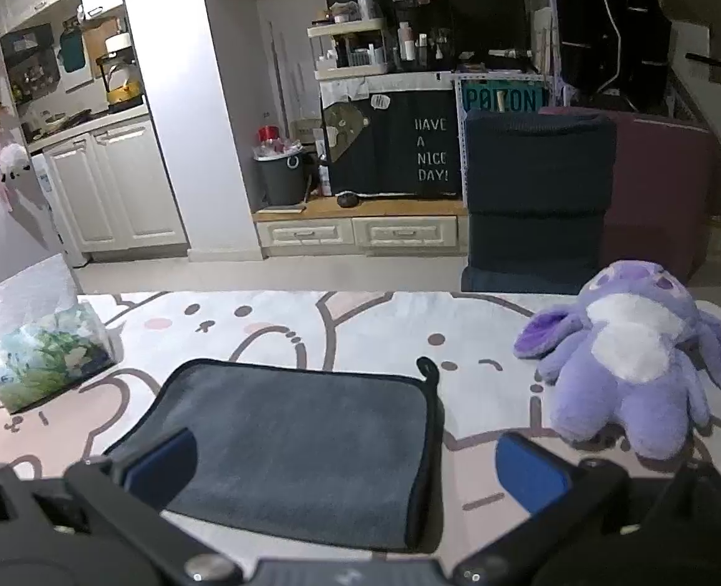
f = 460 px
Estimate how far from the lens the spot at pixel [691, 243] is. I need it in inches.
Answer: Approximately 64.7 inches
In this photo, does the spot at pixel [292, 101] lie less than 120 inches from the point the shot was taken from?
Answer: Yep
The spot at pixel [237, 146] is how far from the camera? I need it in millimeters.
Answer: Approximately 2121 millimeters
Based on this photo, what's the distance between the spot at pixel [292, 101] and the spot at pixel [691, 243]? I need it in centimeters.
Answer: Approximately 212.6 centimeters
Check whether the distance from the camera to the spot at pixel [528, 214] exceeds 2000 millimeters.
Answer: Nope
